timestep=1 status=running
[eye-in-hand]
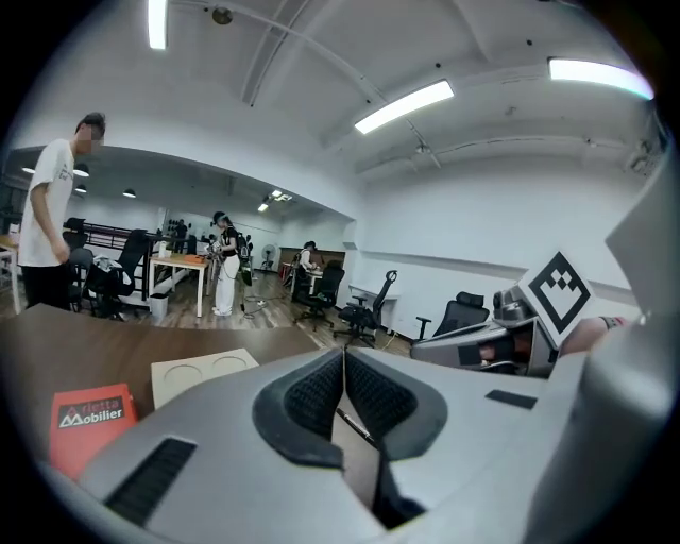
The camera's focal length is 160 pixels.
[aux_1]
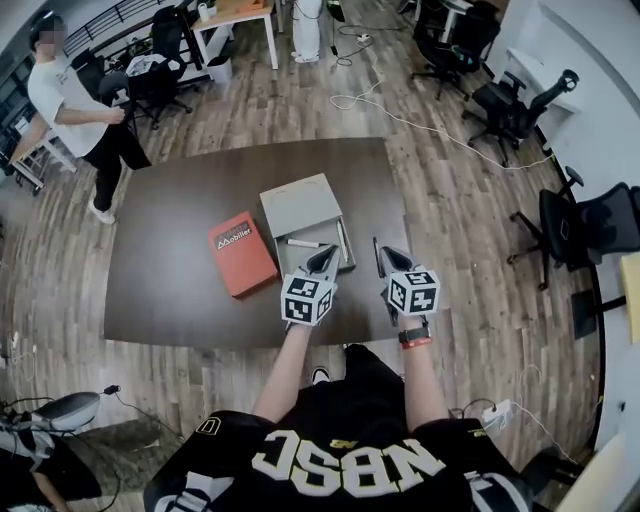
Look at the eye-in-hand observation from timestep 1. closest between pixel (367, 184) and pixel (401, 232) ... Pixel (401, 232).
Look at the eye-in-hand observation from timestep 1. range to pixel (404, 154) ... 6.9 feet.
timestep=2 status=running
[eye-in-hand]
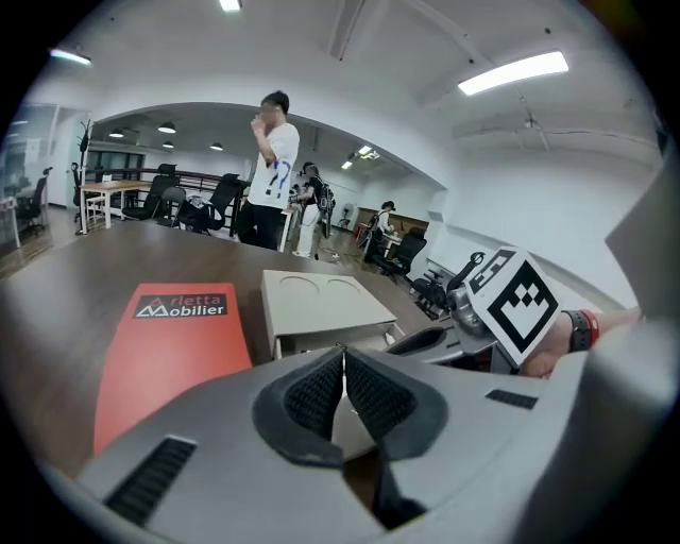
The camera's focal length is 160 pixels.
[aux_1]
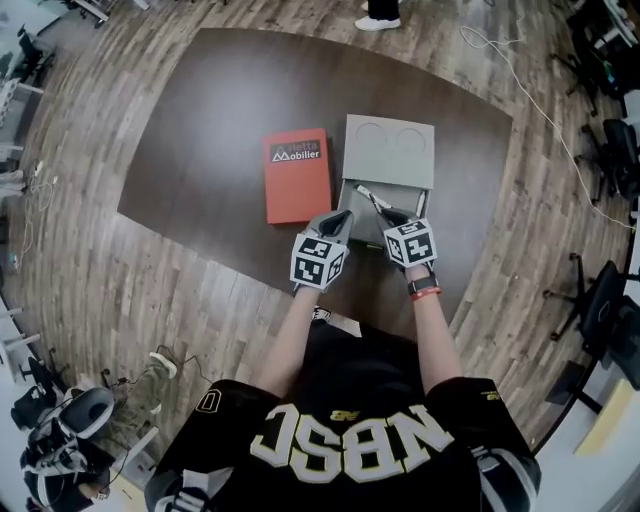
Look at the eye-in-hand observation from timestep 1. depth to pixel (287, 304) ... 10.3 feet.
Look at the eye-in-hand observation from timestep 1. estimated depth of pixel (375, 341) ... 7.3 feet.
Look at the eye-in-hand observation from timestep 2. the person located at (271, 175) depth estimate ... 3.4 feet.
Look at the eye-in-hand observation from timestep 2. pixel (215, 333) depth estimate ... 0.5 feet.
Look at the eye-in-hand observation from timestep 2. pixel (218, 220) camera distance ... 5.4 feet.
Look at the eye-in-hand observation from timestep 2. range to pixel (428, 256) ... 9.2 feet.
